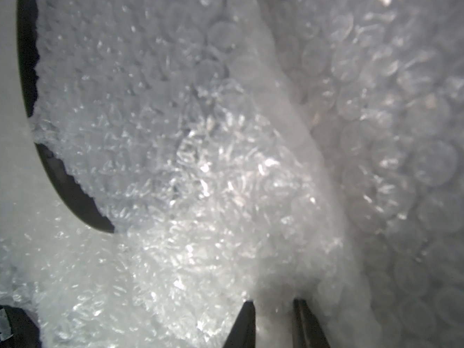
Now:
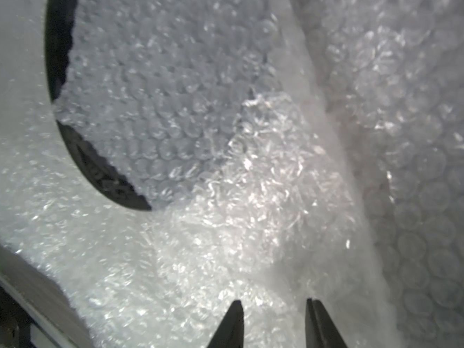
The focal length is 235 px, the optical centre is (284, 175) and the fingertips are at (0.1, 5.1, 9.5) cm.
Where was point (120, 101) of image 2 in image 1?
[78, 112]
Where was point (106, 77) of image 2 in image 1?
[66, 88]
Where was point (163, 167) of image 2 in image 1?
[120, 184]
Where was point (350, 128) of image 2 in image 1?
[330, 121]
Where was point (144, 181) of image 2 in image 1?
[105, 201]
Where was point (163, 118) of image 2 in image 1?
[116, 127]
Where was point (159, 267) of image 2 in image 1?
[135, 293]
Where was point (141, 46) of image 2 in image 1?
[93, 48]
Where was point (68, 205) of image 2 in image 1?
[51, 227]
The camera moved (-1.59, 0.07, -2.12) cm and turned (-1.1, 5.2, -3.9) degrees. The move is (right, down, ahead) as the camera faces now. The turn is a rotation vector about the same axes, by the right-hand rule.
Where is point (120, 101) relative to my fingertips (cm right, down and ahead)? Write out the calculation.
In image 1: (78, 112)
Lens distortion: small
Corrected for the turn = (78, 112) rotated by (1.1, -5.2, 3.9) degrees = (41, 85)
Parallax in x = 41 - 120 = -79 px
Pixels from centre = 41 - 284 = -243 px
Depth = (focal length * move right - pixels from centre * move ahead) / parallax = (235 * (-1.59) - (-243) * (-2.12)) / (-79) = (-373.65 - 515.16) / (-79) = -888.81 / (-79) = 11.3 cm
Right of the camera: about -7.9 cm
Down from the camera: about -3.3 cm
From the fingertips = (right, down, depth) - fingertips = (-7.9, -3.3, 11.3) - (0.1, 5.1, 9.5) = (-8.0, -8.4, 1.8) cm
Between the fingers? no
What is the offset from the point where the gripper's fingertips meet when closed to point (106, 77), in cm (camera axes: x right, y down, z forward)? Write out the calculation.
In image 1: (66, 88)
Lens distortion: small
Corrected for the turn = (66, 88) rotated by (1.1, -5.2, 3.9) degrees = (28, 57)
Parallax in x = 28 - 106 = -78 px
Pixels from centre = 28 - 284 = -256 px
Depth = (focal length * move right - pixels from centre * move ahead) / parallax = (235 * (-1.59) - (-256) * (-2.12)) / (-78) = (-373.65 - 542.72) / (-78) = -916.37 / (-78) = 11.7 cm
Right of the camera: about -8.8 cm
Down from the camera: about -4.6 cm
From the fingertips = (right, down, depth) - fingertips = (-8.8, -4.6, 11.7) - (0.1, 5.1, 9.5) = (-8.9, -9.7, 2.2) cm
Between the fingers? no
